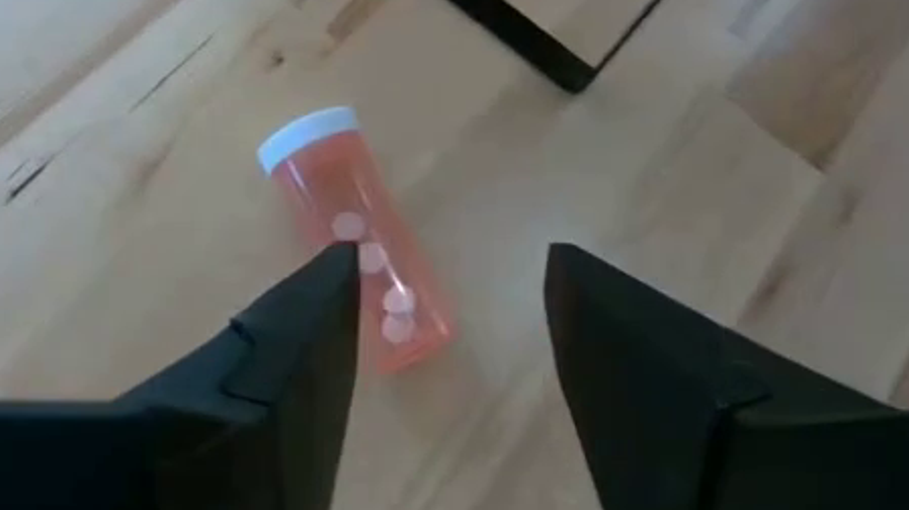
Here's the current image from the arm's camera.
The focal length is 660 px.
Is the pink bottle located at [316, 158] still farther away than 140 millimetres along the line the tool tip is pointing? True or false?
False
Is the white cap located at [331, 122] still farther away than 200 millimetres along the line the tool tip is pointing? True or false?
False
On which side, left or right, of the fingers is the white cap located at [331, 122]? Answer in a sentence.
Relative to the end effector, the white cap located at [331, 122] falls on the left.
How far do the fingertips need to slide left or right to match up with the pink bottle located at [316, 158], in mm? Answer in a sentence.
I need to move sideways to line up with the pink bottle located at [316, 158], and the move is 33 millimetres left.
